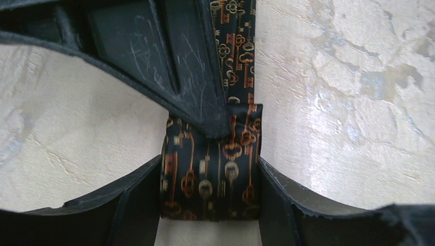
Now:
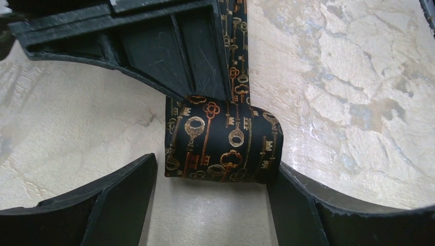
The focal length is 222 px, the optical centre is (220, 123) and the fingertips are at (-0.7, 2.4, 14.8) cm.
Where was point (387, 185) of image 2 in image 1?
[392, 156]
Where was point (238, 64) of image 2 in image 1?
[244, 31]
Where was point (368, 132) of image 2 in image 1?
[378, 102]
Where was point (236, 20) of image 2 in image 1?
out of view
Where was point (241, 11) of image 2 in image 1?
out of view
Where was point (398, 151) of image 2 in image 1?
[409, 121]
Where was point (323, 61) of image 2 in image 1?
[336, 24]
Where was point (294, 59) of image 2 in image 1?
[303, 23]
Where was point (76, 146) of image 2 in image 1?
[89, 120]
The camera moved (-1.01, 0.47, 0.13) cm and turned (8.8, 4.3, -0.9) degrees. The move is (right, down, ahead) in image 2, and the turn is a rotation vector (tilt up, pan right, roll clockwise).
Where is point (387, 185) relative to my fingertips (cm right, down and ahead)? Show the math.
In image 1: (392, 156)
Lens distortion: small
Corrected for the turn = (392, 156) rotated by (-8.8, -4.3, 0.9) degrees = (371, 192)
Disparity in x = 371 - 387 = -16 px
Pixels from centre = 371 - 220 = 151 px
Depth = (focal length * move right - pixels from centre * move ahead) / disparity = (222 * (-1.01) - 151 * 0.13) / (-16) = (-224.22 - 19.63) / (-16) = -243.85 / (-16) = 15.2 cm
Right of the camera ≈ 11.6 cm
Down from the camera ≈ 4.3 cm
From the fingertips = (right, down, depth) - fingertips = (11.6, 4.3, 15.2) - (-0.7, 2.4, 14.8) = (12.3, 1.9, 0.4) cm
Between the fingers? no
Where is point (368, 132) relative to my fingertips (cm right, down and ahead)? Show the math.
In image 1: (378, 102)
Lens distortion: small
Corrected for the turn = (378, 102) rotated by (-8.8, -4.3, 0.9) degrees = (354, 139)
Disparity in x = 354 - 368 = -14 px
Pixels from centre = 354 - 220 = 134 px
Depth = (focal length * move right - pixels from centre * move ahead) / disparity = (222 * (-1.01) - 134 * 0.13) / (-14) = (-224.22 - 17.42) / (-14) = -241.64 / (-14) = 17.3 cm
Right of the camera = (x - centre x) * depth / focal length = (368 - 220) * 17.3 / 222 = 11.5 cm
Down from the camera = (y - centre y) * depth / focal length = (132 - 123) * 17.3 / 222 = 0.7 cm
From the fingertips = (right, down, depth) - fingertips = (11.5, 0.7, 17.3) - (-0.7, 2.4, 14.8) = (12.2, -1.7, 2.5) cm
Between the fingers? no
